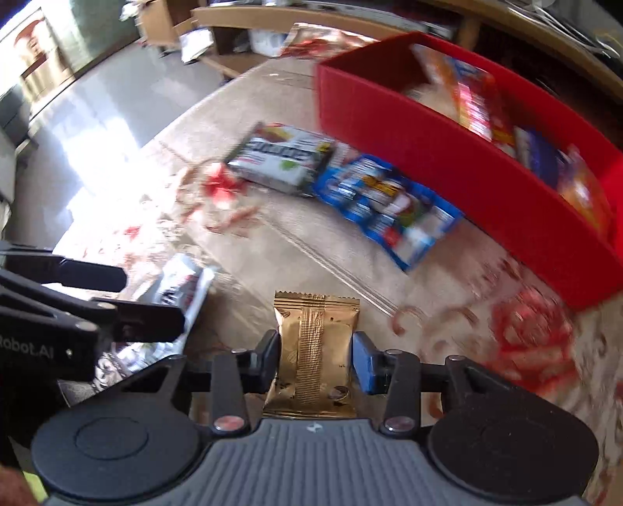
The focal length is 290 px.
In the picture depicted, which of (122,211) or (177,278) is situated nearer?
(177,278)

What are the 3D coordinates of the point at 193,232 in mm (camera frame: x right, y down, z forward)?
(-90, -29, 202)

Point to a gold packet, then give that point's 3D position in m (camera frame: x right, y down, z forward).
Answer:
[315,350], at (0.001, 0.038, 0.135)

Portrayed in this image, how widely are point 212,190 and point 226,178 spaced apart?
0.015 m

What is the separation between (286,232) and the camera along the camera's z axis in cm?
19.8

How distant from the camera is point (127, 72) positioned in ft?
4.008

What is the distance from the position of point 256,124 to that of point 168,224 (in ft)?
0.376

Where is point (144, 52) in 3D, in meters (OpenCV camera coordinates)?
(-1.182, -1.520, 1.318)

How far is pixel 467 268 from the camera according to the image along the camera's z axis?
7.13 inches

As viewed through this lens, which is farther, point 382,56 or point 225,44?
point 225,44

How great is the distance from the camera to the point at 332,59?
0.189 metres

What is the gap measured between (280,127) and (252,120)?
5.5cm

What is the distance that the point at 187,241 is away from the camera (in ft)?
0.654

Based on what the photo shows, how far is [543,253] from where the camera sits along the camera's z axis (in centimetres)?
15.6

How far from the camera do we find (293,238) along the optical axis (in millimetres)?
196

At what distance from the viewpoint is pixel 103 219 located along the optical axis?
217 mm

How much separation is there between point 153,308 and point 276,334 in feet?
0.195

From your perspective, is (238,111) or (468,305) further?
(238,111)
